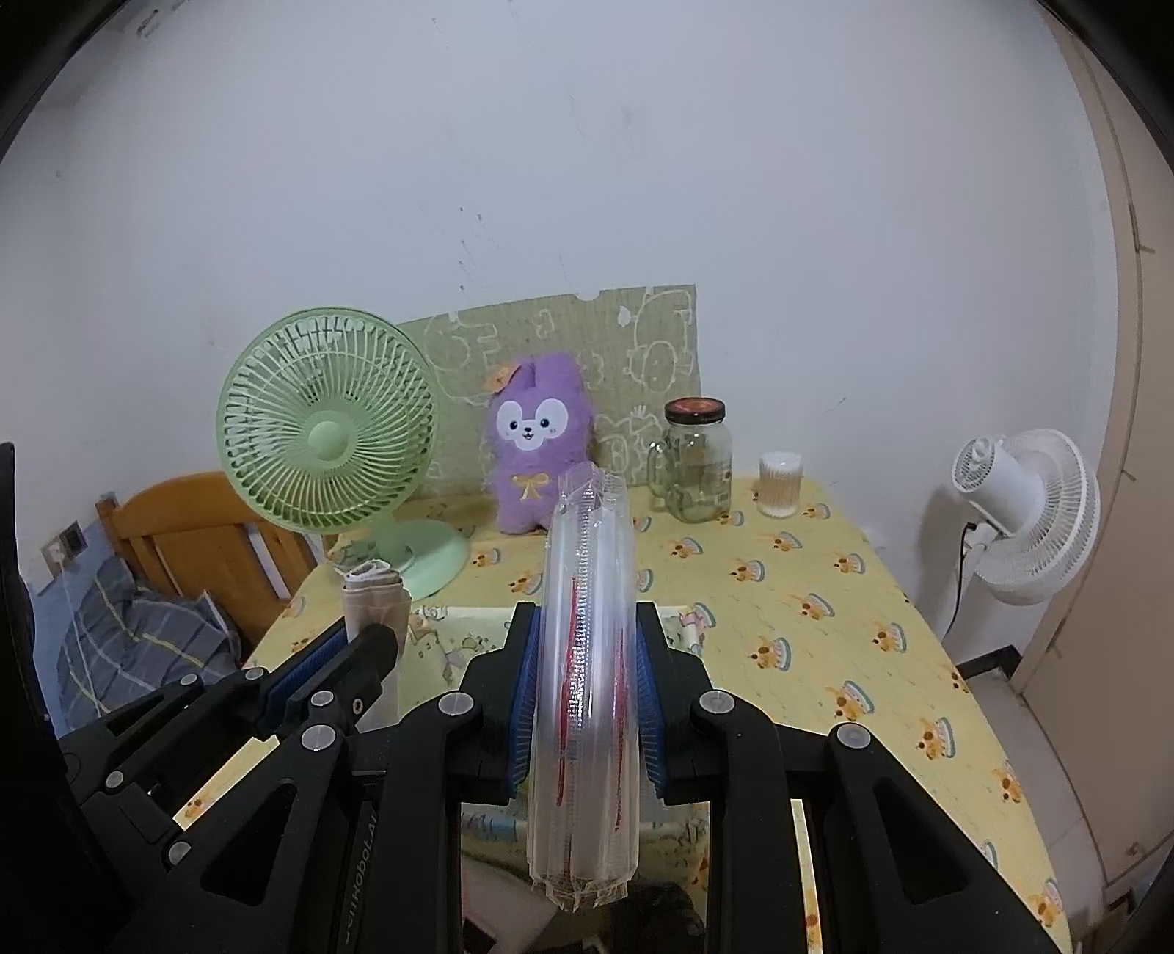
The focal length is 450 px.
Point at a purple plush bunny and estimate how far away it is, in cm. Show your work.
Location: (540, 419)
Endpoints: (492, 446), (587, 438)
Size in pixels = √((587 − 492)² + (446 − 438)²) = 95 px
Real size ≈ 11.9 cm
Distance = focal length × real size ÷ size in pixels = 450 × 11.9 ÷ 95 = 56.4 cm
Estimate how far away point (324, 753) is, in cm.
5.8
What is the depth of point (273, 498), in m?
0.343
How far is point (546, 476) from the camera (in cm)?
53.3
